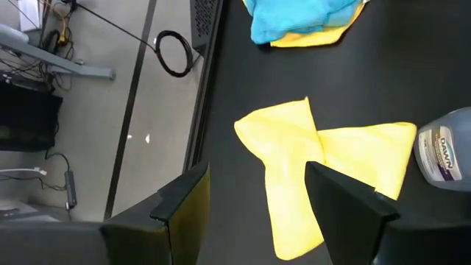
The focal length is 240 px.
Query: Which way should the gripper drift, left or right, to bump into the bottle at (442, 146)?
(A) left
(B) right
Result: (B)
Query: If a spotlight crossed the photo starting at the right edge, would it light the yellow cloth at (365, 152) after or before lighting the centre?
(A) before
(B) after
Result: (A)
